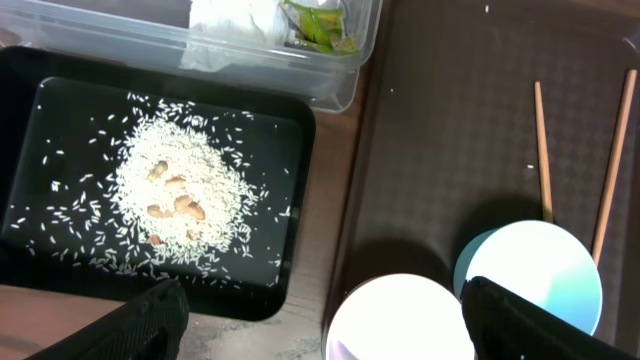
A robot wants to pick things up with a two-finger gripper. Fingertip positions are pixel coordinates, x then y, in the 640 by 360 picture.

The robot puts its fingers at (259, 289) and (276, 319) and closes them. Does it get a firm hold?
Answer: Yes

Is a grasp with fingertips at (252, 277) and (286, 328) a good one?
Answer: Yes

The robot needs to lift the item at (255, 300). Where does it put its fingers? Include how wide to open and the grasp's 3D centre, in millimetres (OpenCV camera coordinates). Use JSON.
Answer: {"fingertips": [[258, 287], [277, 321]], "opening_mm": 35, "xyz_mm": [-48, 110, 290]}

